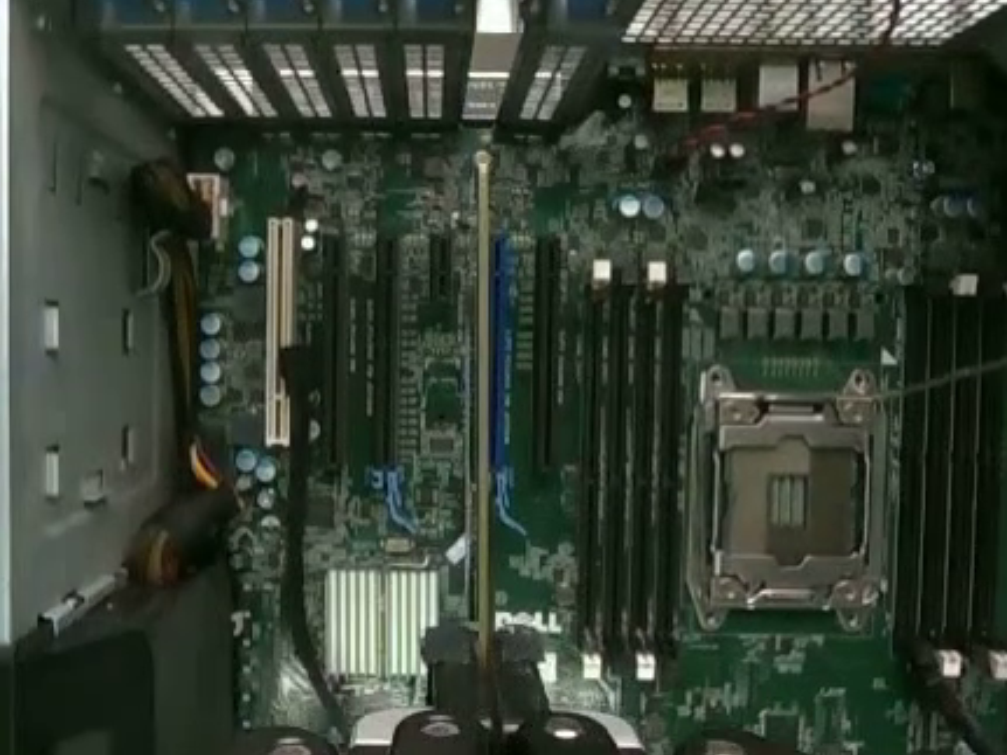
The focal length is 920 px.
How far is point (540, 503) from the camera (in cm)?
36.2
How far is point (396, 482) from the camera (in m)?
0.350
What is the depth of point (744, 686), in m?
0.363
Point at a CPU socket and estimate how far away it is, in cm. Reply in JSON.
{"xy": [786, 463], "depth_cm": 35.7}
